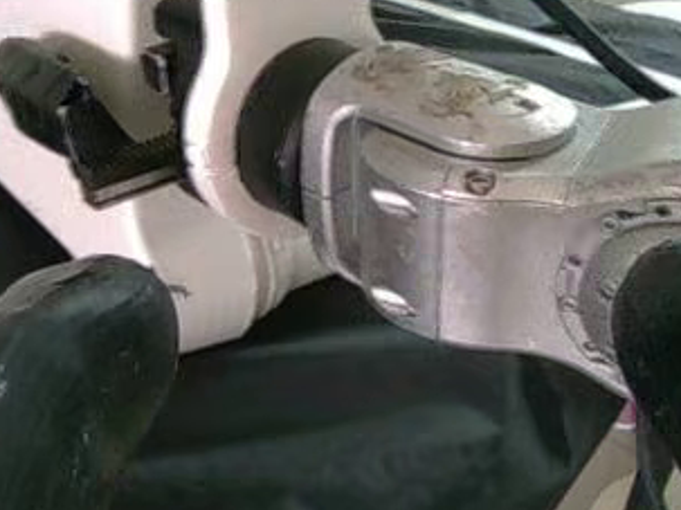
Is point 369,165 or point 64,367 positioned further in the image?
point 369,165

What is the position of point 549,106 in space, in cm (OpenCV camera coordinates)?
(4.2, -3.0, 18.5)

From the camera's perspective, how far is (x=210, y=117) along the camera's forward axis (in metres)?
0.214

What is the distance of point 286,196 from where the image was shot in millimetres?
216

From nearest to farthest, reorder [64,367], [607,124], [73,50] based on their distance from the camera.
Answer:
[64,367] → [607,124] → [73,50]

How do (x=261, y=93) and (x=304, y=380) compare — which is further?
(x=304, y=380)

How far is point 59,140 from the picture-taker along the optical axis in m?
0.256

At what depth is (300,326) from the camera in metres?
0.354

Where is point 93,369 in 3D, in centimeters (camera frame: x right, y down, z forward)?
(-2.1, 1.0, 7.9)

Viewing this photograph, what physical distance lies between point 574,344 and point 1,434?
0.455 feet

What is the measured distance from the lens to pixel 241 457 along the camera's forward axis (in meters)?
0.294

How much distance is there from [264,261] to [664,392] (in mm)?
241

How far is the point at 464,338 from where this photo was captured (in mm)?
196

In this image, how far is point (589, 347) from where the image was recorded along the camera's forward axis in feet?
0.600

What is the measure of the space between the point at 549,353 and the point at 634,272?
0.096 meters

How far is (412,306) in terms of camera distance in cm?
19.9

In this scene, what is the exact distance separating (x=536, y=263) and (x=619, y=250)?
0.017 meters

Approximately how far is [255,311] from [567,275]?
0.170m

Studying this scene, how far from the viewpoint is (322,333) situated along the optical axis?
351 mm

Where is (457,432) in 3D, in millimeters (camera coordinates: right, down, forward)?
(39, 59, 308)

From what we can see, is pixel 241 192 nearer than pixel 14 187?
Yes

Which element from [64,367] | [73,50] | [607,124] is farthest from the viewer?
[73,50]

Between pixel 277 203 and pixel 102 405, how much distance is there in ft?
0.471
